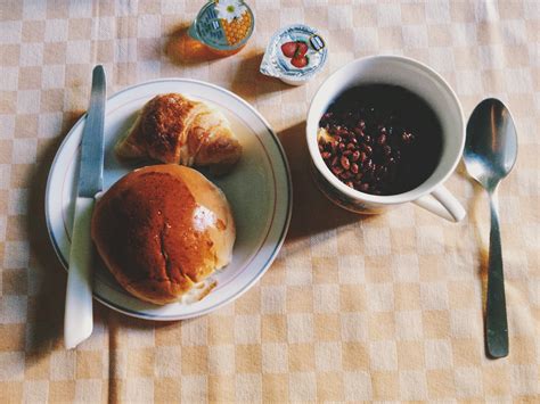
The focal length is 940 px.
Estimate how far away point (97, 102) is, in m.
0.730
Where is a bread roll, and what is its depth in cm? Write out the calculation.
Pixel: (163, 231)
Edges: (97, 248), (231, 214)
Apparent size = sqrt((231 - 97)**2 + (248 - 214)**2) = 138 px
Physical size ~ 10.0 cm
Depth = focal length * physical size / apparent size = 940 * 10.0 / 138 = 68.1 cm
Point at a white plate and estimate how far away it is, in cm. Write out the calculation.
Pixel: (239, 188)
Edges: (48, 186), (289, 204)
Apparent size = sqrt((289 - 48)**2 + (204 - 186)**2) = 242 px
Physical size ~ 18.6 cm
Depth = focal length * physical size / apparent size = 940 * 18.6 / 242 = 72.2 cm
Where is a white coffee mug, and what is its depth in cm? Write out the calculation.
Pixel: (419, 88)
Edges: (359, 59), (450, 220)
Apparent size = sqrt((450 - 359)**2 + (220 - 59)**2) = 185 px
Physical size ~ 13.3 cm
Depth = focal length * physical size / apparent size = 940 * 13.3 / 185 = 67.6 cm
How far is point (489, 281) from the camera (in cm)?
72.9
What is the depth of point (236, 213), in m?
0.726
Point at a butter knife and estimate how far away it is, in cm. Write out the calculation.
Pixel: (82, 220)
Edges: (73, 347), (100, 65)
Apparent size = sqrt((100 - 73)**2 + (347 - 65)**2) = 283 px
Physical size ~ 21.2 cm
Depth = focal length * physical size / apparent size = 940 * 21.2 / 283 = 70.4 cm
